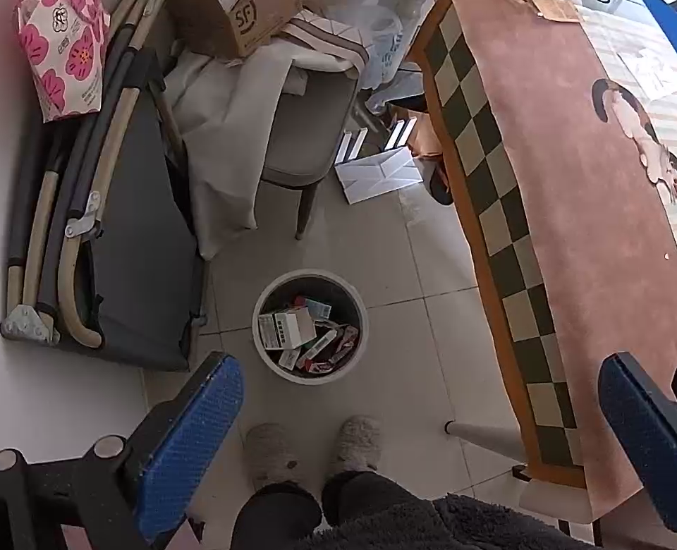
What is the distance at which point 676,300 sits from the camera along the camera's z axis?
54.8cm

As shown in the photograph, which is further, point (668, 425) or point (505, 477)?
point (505, 477)

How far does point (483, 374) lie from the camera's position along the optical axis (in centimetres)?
119.8

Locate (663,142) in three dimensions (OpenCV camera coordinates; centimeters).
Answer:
(62.9, -25.2, 64.2)

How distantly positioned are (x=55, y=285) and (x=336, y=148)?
23.34 inches

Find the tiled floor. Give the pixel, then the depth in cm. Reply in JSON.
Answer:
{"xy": [415, 287], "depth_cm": 124.3}

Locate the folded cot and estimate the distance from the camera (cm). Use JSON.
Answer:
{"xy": [133, 237], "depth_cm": 63.0}

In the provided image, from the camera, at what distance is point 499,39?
61.9cm

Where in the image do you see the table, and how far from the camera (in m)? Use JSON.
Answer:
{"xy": [584, 202], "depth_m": 0.558}

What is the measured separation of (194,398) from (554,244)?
549 millimetres

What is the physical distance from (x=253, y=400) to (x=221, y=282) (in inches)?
12.87

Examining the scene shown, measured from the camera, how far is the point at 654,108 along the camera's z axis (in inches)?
26.26

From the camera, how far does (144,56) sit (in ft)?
1.676

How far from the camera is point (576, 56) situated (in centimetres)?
65.0

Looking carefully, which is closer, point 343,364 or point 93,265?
point 93,265

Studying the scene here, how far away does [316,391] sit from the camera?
1.126m

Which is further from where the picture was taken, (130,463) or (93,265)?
(93,265)

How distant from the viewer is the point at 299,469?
101.5 centimetres

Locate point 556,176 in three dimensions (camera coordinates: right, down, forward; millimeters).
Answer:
(316, -141, 561)

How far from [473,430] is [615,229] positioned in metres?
0.624

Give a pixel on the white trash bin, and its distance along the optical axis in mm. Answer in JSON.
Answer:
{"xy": [309, 327], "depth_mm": 916}
